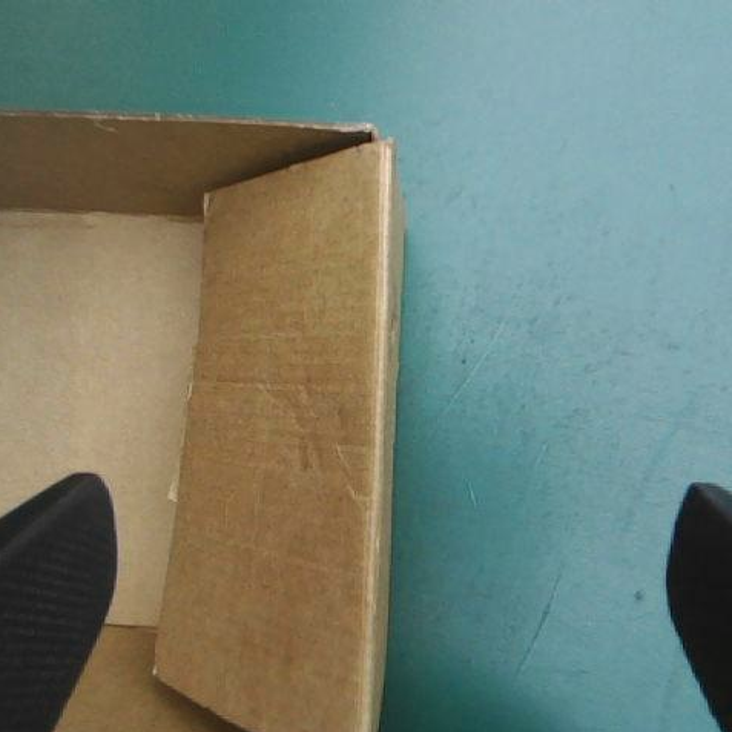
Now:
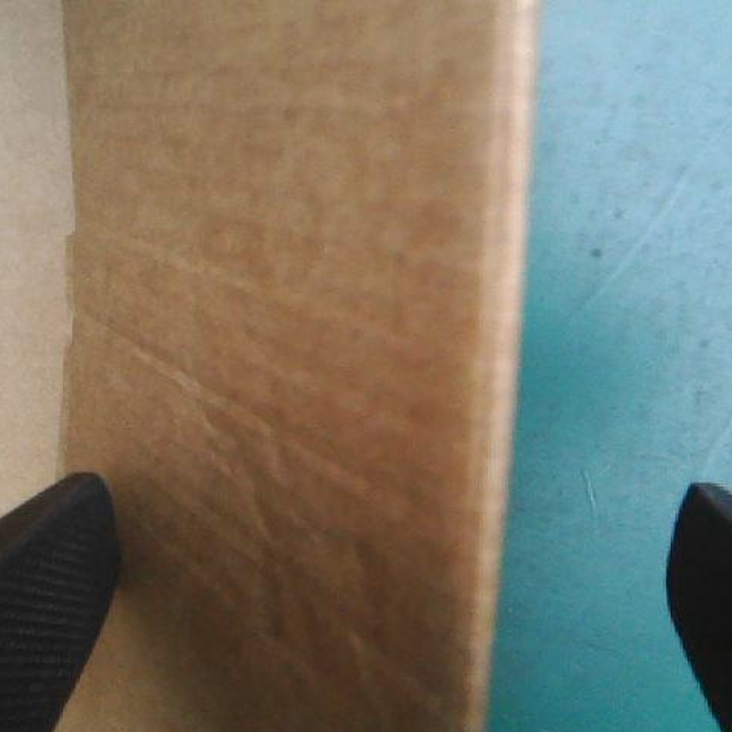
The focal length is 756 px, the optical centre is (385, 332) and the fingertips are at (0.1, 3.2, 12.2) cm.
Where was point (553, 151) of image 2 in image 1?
[438, 311]
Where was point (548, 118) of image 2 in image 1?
[433, 296]
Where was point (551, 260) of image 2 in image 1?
[441, 365]
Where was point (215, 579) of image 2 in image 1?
[276, 462]
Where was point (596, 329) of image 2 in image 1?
[467, 401]
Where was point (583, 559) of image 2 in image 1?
[472, 538]
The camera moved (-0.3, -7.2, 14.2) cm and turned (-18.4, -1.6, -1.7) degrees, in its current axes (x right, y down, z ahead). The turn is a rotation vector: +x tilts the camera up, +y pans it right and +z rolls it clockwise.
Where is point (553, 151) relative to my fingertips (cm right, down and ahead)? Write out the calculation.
Same point in image 1: (438, 311)
Lens distortion: small
Corrected for the turn = (438, 311) rotated by (18.4, 1.6, 1.7) degrees = (468, 59)
Parallax in y = 59 − 151 = -92 px
Pixels from centre = 59 − 332 = -273 px
Depth = (focal length × move down − pixels from centre × move ahead) ÷ parallax = (756 × (-7.2) − (-273) × 14.2) ÷ (-92) = (-5443.2 − (-3876.6)) ÷ (-92) = -1566.6 ÷ (-92) = 17.0 cm
Right of the camera = (x − centre x) × depth ÷ focal length = (553 − 385) × 17.0 ÷ 756 = 3.8 cm
Down from the camera = (y − centre y) × depth ÷ focal length = (151 − 332) × 17.0 ÷ 756 = -4.1 cm
Offset = (right, down, depth) − fingertips = (3.8, -4.1, 17.0) − (0.1, 3.2, 12.2) = (3.7, -7.3, 4.8) cm
If I closed now, would that point be between the fingertips? no
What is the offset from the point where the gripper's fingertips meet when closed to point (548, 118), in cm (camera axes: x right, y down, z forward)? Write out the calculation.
Same point in image 1: (433, 296)
Lens distortion: small
Corrected for the turn = (433, 296) rotated by (18.4, 1.6, 1.7) degrees = (464, 41)
Parallax in x = 464 − 548 = -84 px
Pixels from centre = 464 − 385 = 79 px
Depth = (focal length × move right − pixels from centre × move ahead) ÷ parallax = (756 × (-0.3) − 79 × 14.2) ÷ (-84) = (-226.8 − 1121.8) ÷ (-84) = -1348.6 ÷ (-84) = 16.1 cm
Right of the camera = (x − centre x) × depth ÷ focal length = (548 − 385) × 16.1 ÷ 756 = 3.5 cm
Down from the camera = (y − centre y) × depth ÷ focal length = (118 − 332) × 16.1 ÷ 756 = -4.6 cm
Offset = (right, down, depth) − fingertips = (3.5, -4.6, 16.1) − (0.1, 3.2, 12.2) = (3.4, -7.8, 3.9) cm
If I closed now, would that point be between the fingertips? no
